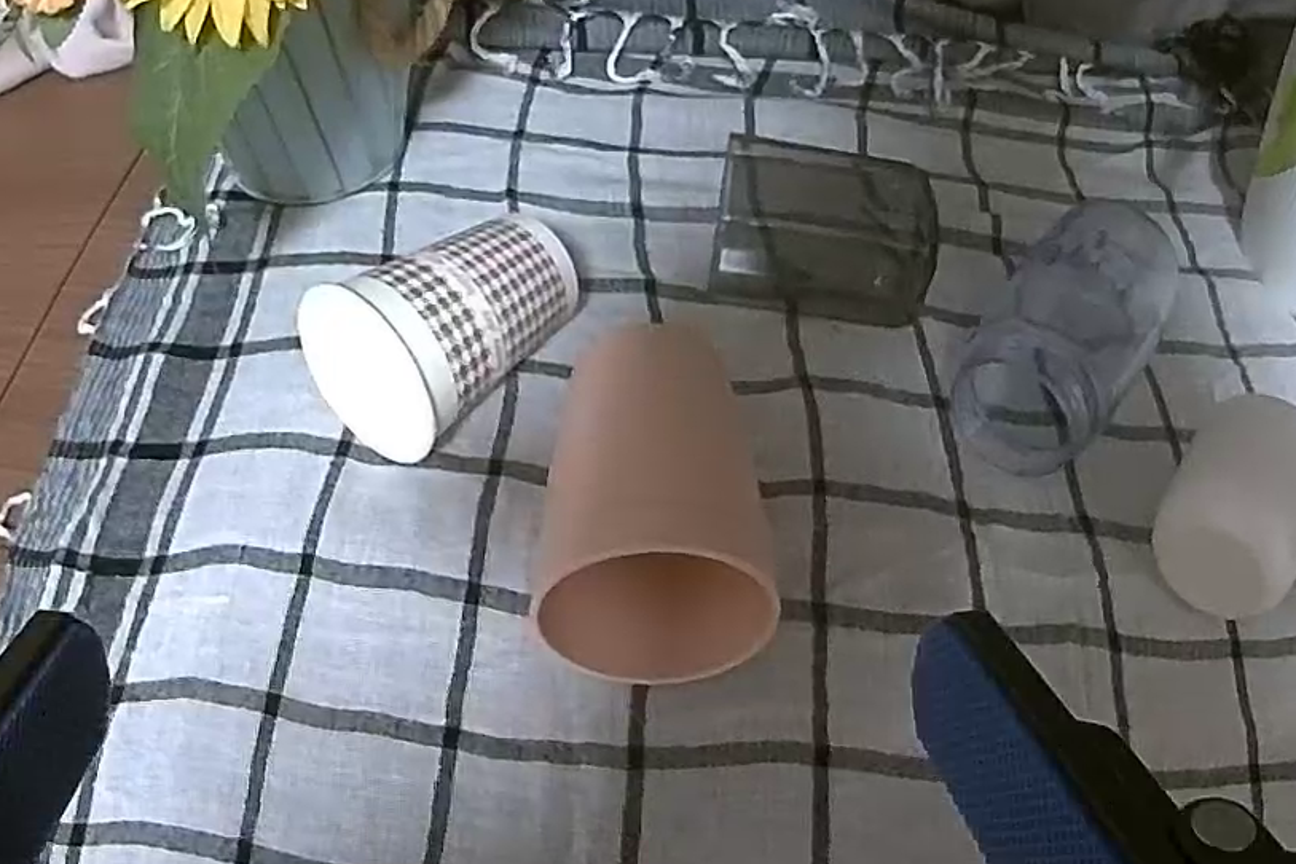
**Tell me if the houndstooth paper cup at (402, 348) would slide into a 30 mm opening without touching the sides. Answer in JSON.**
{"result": false}

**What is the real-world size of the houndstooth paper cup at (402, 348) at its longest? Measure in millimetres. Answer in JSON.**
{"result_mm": 108}

